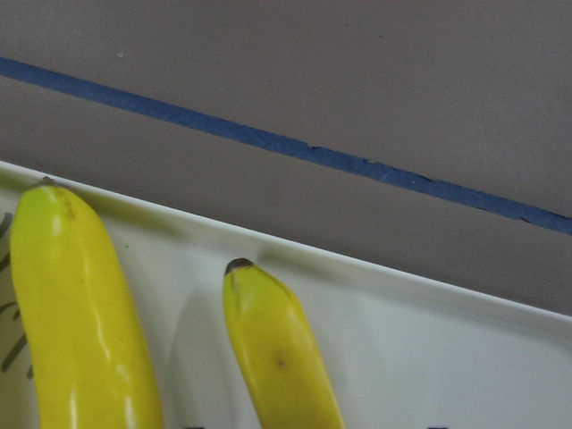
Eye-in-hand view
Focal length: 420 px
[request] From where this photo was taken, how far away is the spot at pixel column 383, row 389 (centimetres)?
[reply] Approx. 18.8 centimeters
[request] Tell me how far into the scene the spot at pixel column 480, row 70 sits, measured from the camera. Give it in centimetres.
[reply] Approx. 24.0 centimeters
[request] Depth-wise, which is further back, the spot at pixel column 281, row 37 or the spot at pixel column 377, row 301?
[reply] The spot at pixel column 281, row 37
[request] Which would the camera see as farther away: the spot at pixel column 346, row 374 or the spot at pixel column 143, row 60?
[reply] The spot at pixel column 143, row 60
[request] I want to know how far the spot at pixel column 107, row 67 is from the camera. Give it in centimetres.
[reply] Approx. 21.6 centimeters
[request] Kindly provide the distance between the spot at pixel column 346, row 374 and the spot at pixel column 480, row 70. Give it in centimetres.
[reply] Approx. 18.5 centimeters
